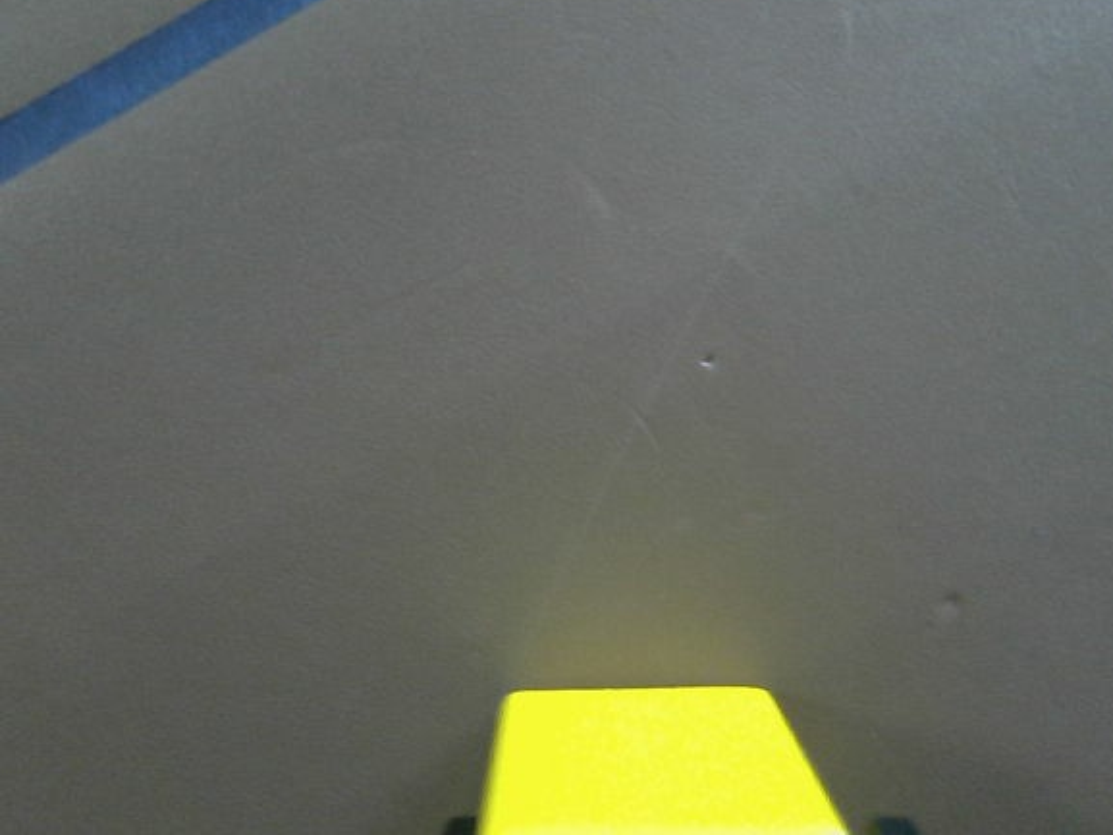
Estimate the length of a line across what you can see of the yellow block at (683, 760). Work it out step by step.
Physical size ≈ 4.9 cm
Opposite edges: (492, 760), (807, 760)
Size in pixels = 807 - 492 = 315 px
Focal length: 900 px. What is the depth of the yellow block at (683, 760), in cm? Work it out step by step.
Distance = focal length × physical size / size in pixels = 900 × 4.9 / 315 = 14.0 cm
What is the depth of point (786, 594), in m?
0.166
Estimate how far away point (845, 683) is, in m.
0.167
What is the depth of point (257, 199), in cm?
16.0
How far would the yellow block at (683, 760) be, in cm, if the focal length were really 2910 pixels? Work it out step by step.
Distance = focal length × physical size / size in pixels = 2910 × 4.9 / 315 = 45.3 cm
